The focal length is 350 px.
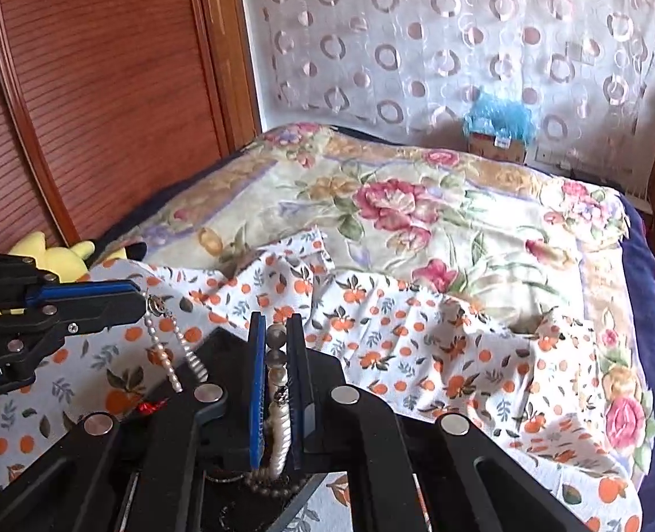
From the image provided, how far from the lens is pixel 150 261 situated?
745 mm

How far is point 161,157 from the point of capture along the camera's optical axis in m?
1.021

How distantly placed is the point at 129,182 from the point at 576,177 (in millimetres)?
2036

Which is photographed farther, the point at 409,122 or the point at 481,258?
the point at 409,122

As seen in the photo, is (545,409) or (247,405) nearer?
(247,405)

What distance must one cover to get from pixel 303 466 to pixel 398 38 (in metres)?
1.959

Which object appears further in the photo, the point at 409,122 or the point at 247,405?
the point at 409,122

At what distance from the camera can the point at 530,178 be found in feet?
3.391

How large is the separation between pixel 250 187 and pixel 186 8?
0.673 metres

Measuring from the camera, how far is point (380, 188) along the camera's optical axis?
107.4 cm

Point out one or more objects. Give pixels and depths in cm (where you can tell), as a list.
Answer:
- necklace [281, 425]
- tray [243, 528]: 18.4 cm

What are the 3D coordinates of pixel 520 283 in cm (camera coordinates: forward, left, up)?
(73.0, -44.7, -4.8)

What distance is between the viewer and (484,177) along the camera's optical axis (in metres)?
1.073

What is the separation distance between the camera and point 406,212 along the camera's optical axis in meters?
0.964

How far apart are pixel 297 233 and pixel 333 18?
148.2cm

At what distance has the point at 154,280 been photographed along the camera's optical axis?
15.17 inches

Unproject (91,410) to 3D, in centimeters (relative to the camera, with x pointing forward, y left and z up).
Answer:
(25.6, 21.3, -14.2)

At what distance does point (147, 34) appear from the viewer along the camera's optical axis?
2.591ft
